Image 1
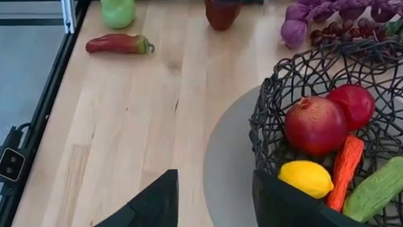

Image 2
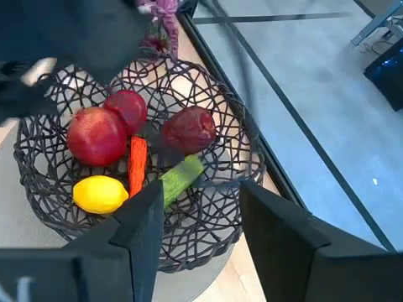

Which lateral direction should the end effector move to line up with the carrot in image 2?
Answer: left
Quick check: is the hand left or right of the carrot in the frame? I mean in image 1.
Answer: left
